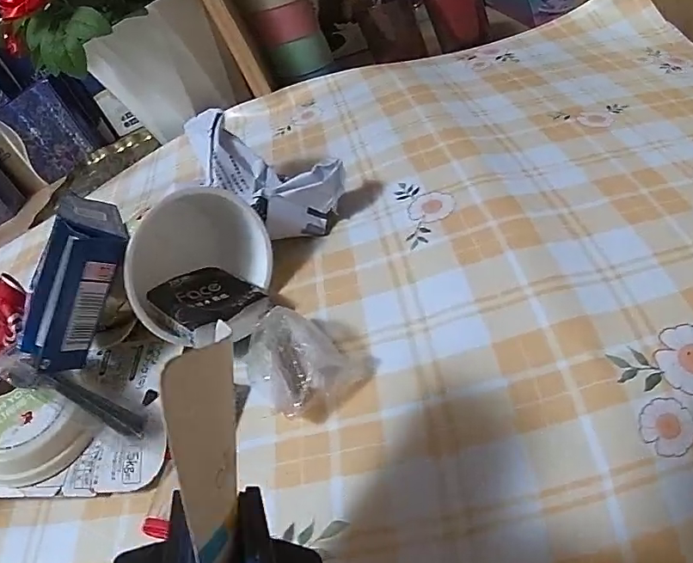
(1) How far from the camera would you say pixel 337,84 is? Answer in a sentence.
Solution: From the lens, pixel 337,84 is about 0.529 m away.
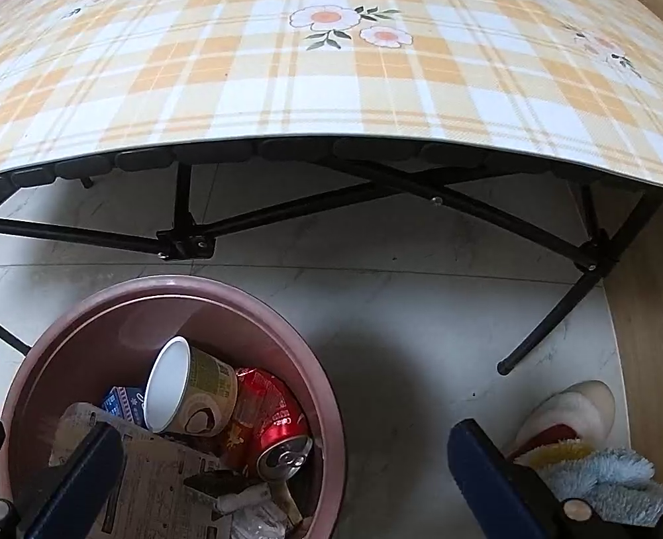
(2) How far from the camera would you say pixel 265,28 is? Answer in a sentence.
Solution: From the lens, pixel 265,28 is about 0.191 m away.
